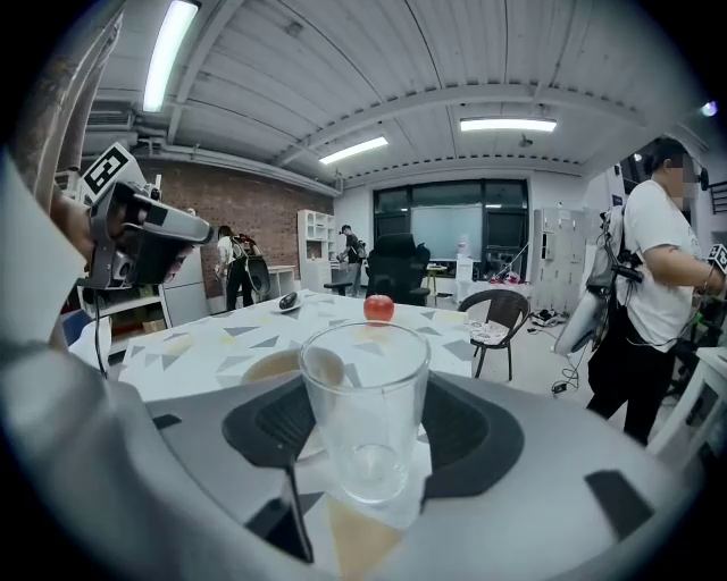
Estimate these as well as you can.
Input: What's the camera's distance to pixel (458,190)?
Output: 3.25 m
Input: camera to pixel (453,272) distance pls
Output: 3.60 m
Input: Looking at this photo, what's the depth of pixel (293,278)?
Output: 3.12 m
Input: Let me know the depth of pixel (514,276).
Output: 2.83 m
